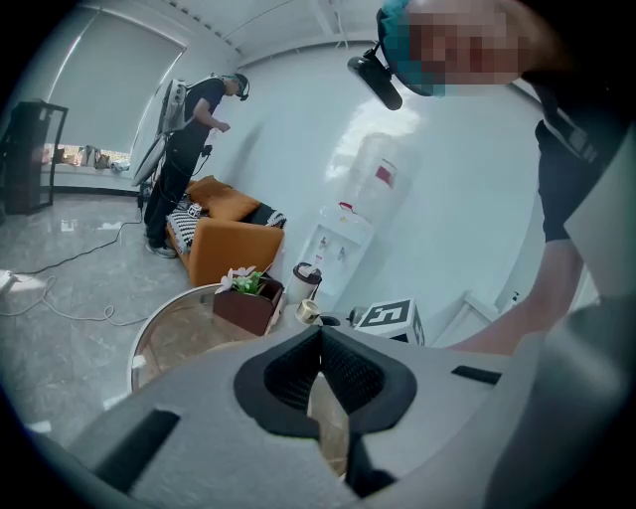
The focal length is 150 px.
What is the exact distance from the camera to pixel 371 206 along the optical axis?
74.5cm

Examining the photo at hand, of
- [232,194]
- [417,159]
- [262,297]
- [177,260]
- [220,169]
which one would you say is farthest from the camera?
[220,169]

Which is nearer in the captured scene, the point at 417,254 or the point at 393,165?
the point at 393,165

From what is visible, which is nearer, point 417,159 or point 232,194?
point 417,159

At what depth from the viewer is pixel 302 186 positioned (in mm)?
1123

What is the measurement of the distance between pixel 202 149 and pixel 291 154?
748 millimetres

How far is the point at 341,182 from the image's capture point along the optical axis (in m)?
0.996

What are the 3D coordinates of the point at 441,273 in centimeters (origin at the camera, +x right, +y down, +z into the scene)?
(77.7, 13.8, 76.7)

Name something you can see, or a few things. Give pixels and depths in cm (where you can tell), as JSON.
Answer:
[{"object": "water dispenser", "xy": [370, 209]}, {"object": "orange sofa", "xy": [224, 249], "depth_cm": 77.3}]

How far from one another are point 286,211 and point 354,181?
2.151 feet

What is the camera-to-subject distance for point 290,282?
426mm

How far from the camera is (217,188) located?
1308 millimetres

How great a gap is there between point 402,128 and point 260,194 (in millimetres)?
1284

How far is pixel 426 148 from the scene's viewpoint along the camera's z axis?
29.00 inches

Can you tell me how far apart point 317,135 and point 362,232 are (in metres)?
0.959

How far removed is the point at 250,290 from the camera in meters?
0.342

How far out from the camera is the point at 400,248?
869mm

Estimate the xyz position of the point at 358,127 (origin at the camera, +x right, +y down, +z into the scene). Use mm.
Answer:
(310, -929, 908)
